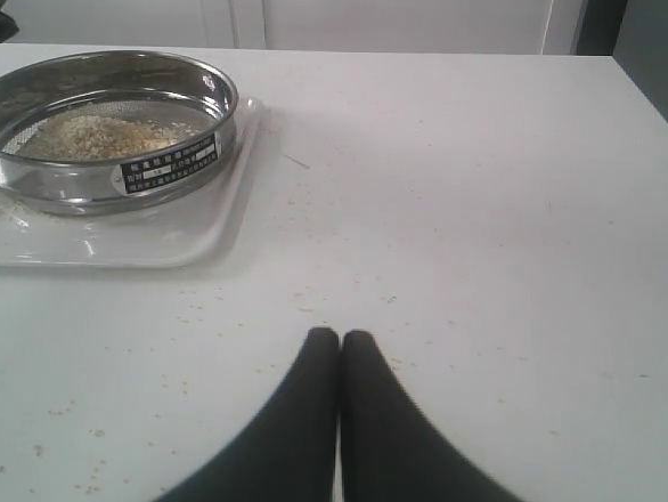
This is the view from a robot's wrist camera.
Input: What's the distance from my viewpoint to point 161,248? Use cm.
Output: 40.0
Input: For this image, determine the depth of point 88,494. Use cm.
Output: 26.8
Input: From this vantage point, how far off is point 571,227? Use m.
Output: 0.410
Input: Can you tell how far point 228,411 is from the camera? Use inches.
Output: 11.8
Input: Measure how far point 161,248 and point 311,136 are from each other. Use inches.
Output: 7.6
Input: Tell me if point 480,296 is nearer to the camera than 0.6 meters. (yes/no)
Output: yes
